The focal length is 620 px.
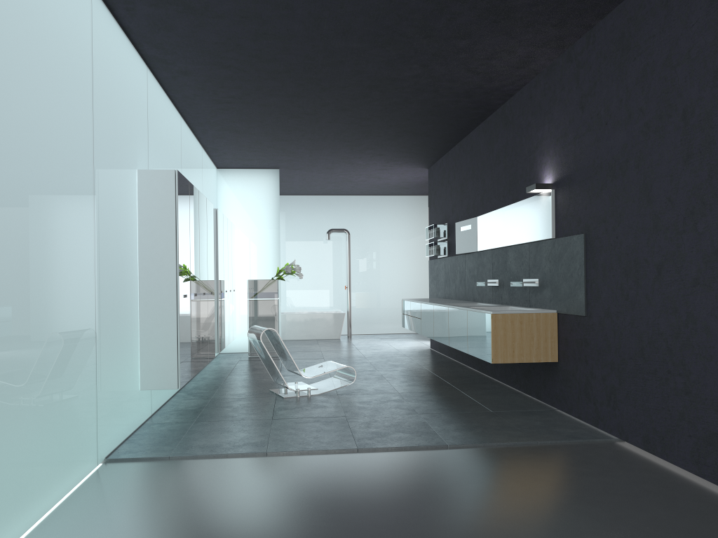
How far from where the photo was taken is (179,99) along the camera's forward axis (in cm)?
798

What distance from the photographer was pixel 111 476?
4650mm

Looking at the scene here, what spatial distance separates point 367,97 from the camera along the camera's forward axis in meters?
7.99

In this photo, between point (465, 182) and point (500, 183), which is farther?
point (465, 182)

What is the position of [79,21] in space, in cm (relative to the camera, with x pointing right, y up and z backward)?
(-207, 193, -460)

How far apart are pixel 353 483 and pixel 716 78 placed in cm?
371

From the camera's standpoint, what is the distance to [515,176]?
794 centimetres

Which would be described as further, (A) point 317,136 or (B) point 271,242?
(B) point 271,242

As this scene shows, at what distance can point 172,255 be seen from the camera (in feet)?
20.5

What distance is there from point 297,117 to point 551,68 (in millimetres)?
3637

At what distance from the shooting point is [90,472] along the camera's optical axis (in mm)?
4705

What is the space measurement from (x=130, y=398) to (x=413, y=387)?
3776 mm

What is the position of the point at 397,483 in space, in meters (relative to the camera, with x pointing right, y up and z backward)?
(0.28, -1.43, -4.40)

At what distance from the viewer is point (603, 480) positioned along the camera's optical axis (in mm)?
4408

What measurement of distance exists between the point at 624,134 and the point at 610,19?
109 cm

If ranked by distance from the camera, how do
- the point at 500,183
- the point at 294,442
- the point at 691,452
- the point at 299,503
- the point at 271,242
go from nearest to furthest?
the point at 299,503
the point at 691,452
the point at 294,442
the point at 500,183
the point at 271,242

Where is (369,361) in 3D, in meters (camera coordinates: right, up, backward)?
(0.18, -1.41, -11.04)

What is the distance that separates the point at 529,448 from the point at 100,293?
3.78 metres

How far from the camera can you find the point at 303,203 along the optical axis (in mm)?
16658

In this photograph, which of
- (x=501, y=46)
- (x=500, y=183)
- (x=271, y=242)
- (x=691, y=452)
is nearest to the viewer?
(x=691, y=452)

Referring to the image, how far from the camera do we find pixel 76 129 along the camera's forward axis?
450cm

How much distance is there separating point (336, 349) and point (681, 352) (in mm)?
9016

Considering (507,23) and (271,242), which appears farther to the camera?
(271,242)
